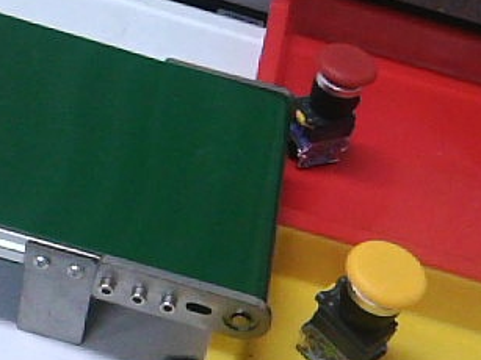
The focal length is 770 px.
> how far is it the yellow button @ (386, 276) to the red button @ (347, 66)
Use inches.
6.2 in
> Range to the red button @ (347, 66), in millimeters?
460 mm
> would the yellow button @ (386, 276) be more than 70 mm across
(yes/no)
no
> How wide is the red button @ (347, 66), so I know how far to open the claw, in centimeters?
3.4 cm
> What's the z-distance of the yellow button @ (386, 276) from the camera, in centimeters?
35.4 cm
